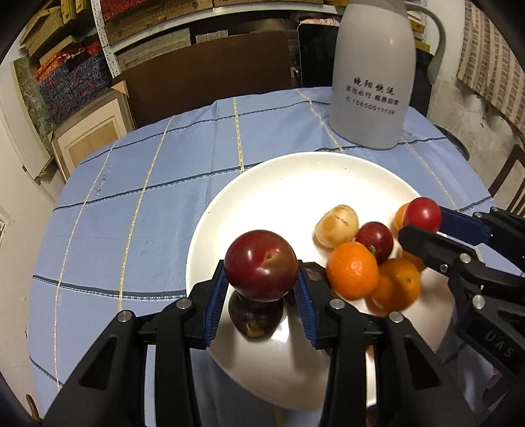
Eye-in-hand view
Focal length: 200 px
- How much jaw opening does the dark red plum near (262, 265) require? Use a full sentence.
- The dark red plum near (262, 265) has a width of 1.5 in.
- The pale yellow fruit near (336, 226) or the white plate near (289, 187), which one's closer? Use a full sentence.
- When the white plate near (289, 187) and the pale yellow fruit near (336, 226) are compared by distance to the camera, the closer is the pale yellow fruit.
- between the blue checked tablecloth near (131, 210) and the dark red fruit near (375, 237) which is further from camera
Use a full sentence.
- Ranking the blue checked tablecloth near (131, 210) and the dark red fruit near (375, 237) by depth, the farther comes out as the blue checked tablecloth.
